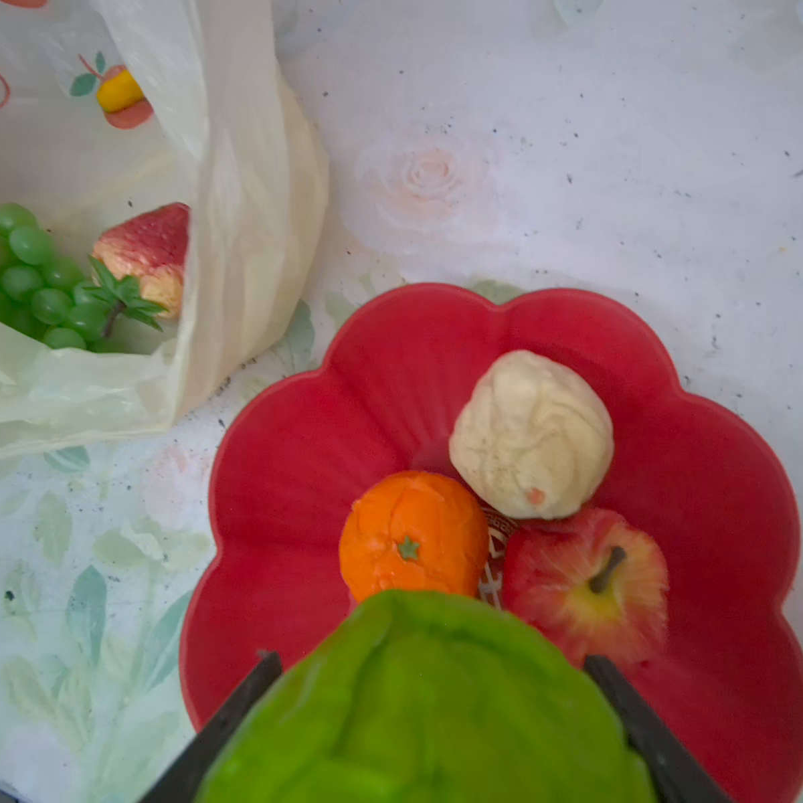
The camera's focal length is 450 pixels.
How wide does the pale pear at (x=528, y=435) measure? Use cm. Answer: 6.1cm
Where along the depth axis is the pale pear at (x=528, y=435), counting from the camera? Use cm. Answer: 16.7cm
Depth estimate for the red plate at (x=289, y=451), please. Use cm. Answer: 22.0cm
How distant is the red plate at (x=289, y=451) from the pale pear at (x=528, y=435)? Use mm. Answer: 119mm
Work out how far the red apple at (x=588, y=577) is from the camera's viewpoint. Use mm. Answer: 167mm
